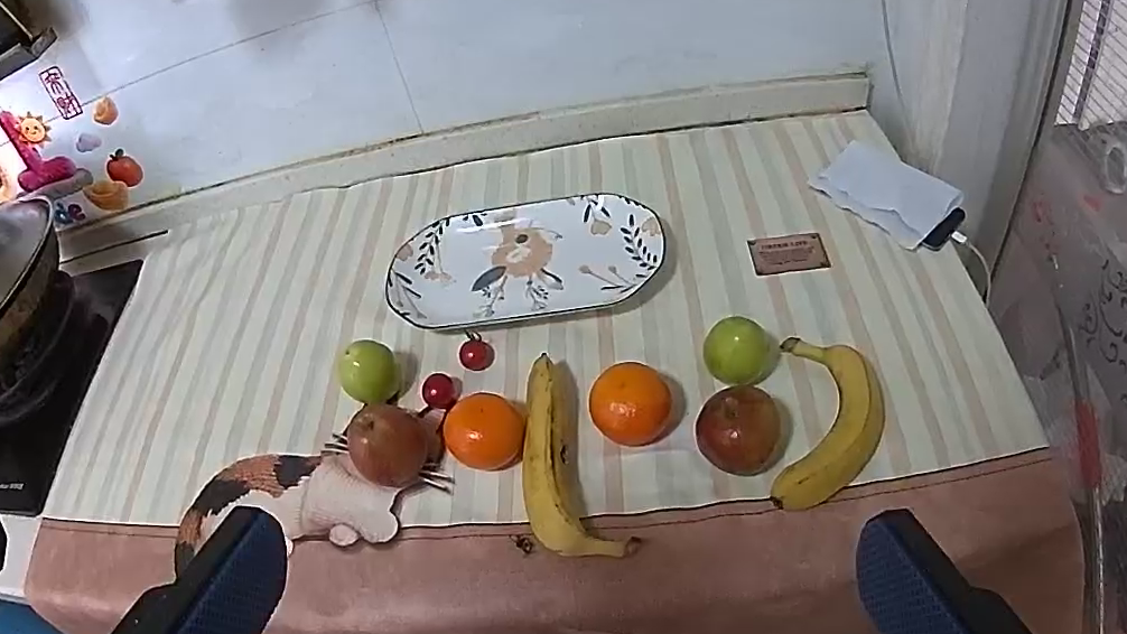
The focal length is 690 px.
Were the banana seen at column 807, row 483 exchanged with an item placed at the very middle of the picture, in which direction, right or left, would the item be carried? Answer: right
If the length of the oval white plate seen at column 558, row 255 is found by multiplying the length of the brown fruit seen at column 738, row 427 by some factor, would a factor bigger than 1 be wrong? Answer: no
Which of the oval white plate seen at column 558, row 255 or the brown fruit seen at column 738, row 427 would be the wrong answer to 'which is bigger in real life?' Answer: the brown fruit
